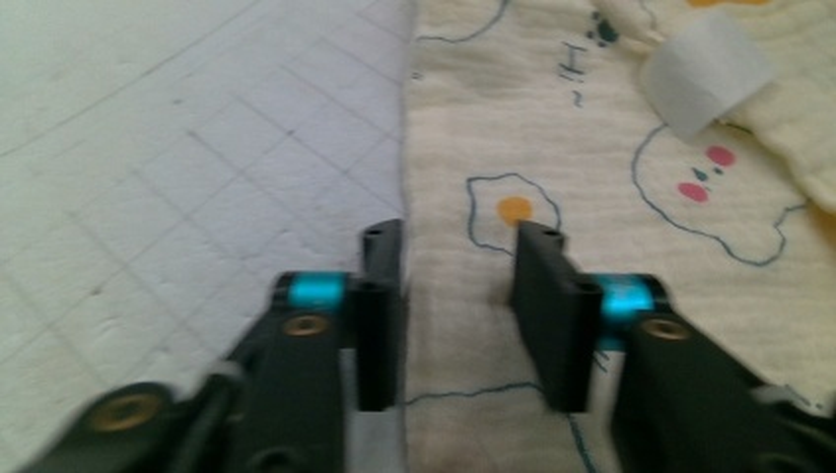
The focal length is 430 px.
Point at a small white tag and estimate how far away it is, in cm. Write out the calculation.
Location: (706, 69)
Opposite edges: (676, 36), (729, 109)
Size in the image = sqrt((729 - 676)^2 + (109 - 36)^2) = 90 px
Real size ≈ 2.7 cm
Distance = focal length * real size / size in the image = 430 * 2.7 / 90 = 12.9 cm
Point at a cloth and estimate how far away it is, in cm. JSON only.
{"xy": [541, 144], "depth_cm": 12.8}
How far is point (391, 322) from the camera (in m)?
0.07
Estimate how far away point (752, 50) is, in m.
0.13
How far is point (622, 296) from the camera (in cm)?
7.6
